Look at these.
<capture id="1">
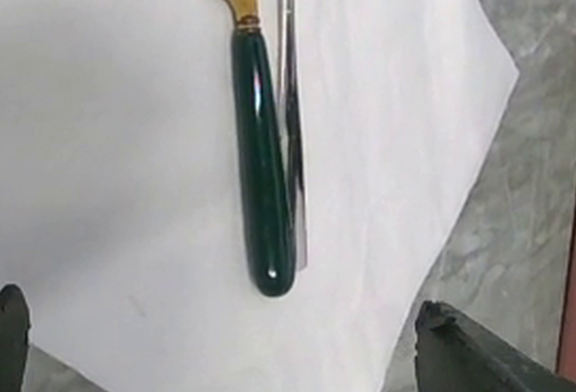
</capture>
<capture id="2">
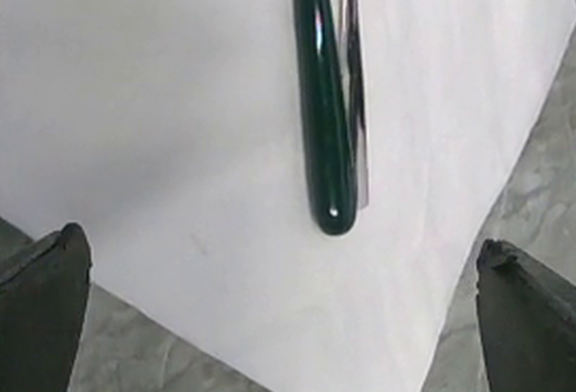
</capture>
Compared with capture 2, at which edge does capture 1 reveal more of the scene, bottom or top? Top.
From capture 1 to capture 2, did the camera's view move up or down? Down.
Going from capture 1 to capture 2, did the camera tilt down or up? Down.
